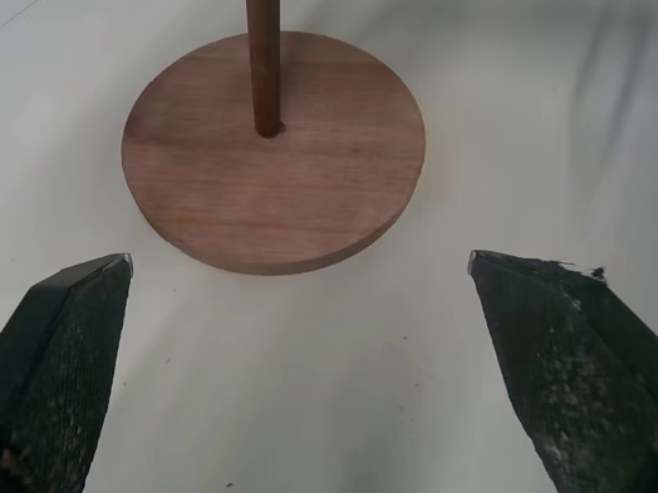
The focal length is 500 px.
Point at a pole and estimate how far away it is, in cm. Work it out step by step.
Position in the image: (263, 43)
Edges: (249, 29), (279, 29)
Span in the image = 279 - 249 = 30 px
Actual span: about 1.1 cm
Distance = focal length * actual span / span in the image = 500 * 1.1 / 30 = 18.3 cm
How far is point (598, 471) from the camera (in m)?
0.07
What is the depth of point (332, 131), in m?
0.22
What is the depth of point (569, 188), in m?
0.21
